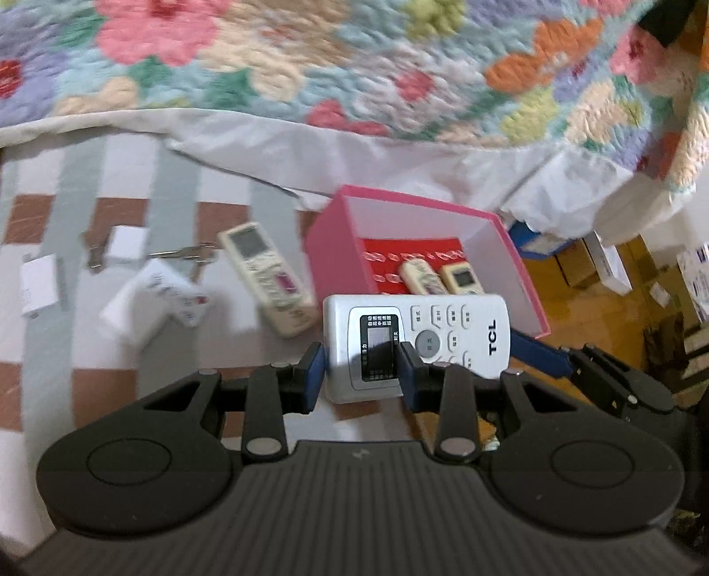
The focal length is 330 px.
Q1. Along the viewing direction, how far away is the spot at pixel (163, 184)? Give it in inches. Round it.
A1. About 14 in

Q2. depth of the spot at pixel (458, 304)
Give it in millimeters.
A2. About 178 mm

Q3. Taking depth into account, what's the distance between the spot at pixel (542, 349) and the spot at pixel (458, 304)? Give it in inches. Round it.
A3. About 3 in

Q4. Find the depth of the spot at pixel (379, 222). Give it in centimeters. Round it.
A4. About 42 cm

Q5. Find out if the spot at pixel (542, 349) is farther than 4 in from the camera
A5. Yep

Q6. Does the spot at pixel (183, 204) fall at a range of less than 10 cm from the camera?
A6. Nope

